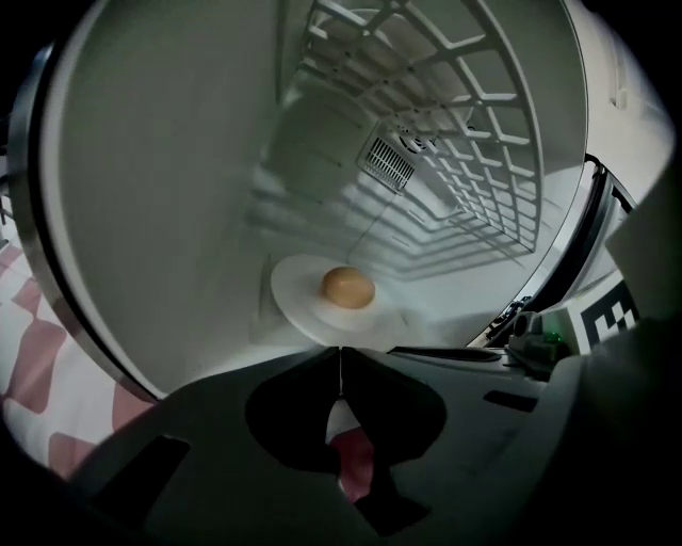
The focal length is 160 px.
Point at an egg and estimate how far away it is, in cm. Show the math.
Pixel: (348, 286)
Edges: (321, 287), (374, 287)
Apparent span = 374 − 321 = 53 px
Actual span ≈ 5.4 cm
Depth = focal length × actual span / apparent span = 160 × 5.4 / 53 = 16.3 cm
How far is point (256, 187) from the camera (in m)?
0.177
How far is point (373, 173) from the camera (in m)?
0.216
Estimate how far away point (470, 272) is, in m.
0.242
